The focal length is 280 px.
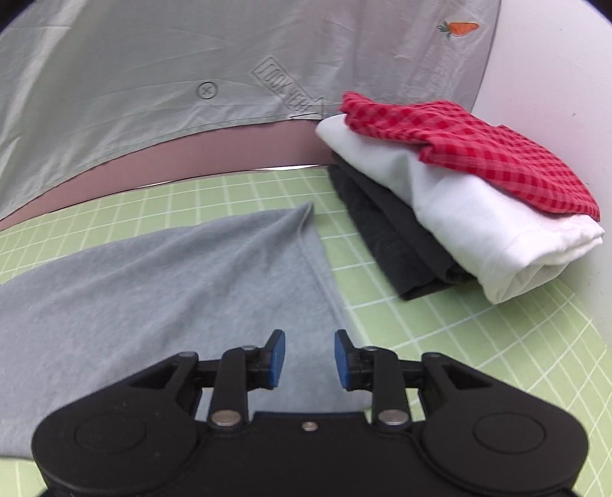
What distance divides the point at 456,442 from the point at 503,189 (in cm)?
20.4

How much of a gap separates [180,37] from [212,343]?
379 mm

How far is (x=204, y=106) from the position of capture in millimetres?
341

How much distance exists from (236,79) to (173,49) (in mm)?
105

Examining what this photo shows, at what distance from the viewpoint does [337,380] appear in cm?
18.0

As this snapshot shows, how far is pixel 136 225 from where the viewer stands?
0.291m

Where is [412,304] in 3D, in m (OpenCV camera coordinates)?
(0.091, 0.036, 0.246)

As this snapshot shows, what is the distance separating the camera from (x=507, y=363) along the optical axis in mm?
202

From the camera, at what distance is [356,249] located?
295 mm

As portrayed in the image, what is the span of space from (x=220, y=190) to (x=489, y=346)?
1.189 ft

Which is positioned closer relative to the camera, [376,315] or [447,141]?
[447,141]

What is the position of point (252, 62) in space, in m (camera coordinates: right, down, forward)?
(-0.084, -0.284, 0.320)

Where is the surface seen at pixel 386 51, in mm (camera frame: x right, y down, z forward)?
(118, -342, 352)

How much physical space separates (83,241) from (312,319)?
0.289 metres

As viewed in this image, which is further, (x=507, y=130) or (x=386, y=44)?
(x=386, y=44)

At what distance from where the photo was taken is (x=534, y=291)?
274 mm

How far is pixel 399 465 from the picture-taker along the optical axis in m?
0.041

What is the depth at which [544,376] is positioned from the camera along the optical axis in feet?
0.618

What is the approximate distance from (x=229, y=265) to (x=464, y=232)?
0.619ft

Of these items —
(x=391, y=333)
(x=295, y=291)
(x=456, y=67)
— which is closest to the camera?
(x=391, y=333)

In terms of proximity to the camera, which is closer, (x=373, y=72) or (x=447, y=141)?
(x=447, y=141)

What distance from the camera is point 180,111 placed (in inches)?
13.12

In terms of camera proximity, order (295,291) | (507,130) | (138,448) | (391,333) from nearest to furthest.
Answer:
1. (138,448)
2. (391,333)
3. (295,291)
4. (507,130)
